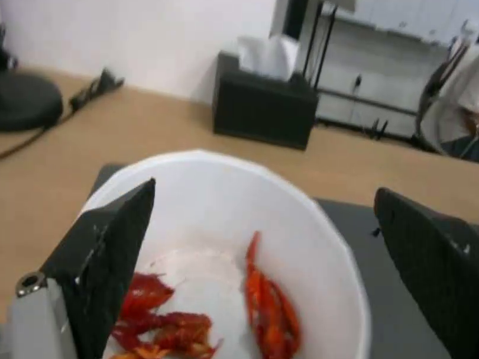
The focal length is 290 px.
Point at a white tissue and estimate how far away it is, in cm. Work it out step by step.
Location: (270, 58)
Edges: (238, 50), (296, 60)
Size in the image = √((296 − 238)² + (60 − 50)²) = 59 px
Actual size ≈ 11.7 cm
Depth = focal length × actual size / size in the image = 290 × 11.7 / 59 = 57.5 cm
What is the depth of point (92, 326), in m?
0.08
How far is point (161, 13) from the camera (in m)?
0.60
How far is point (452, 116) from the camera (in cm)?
181.3
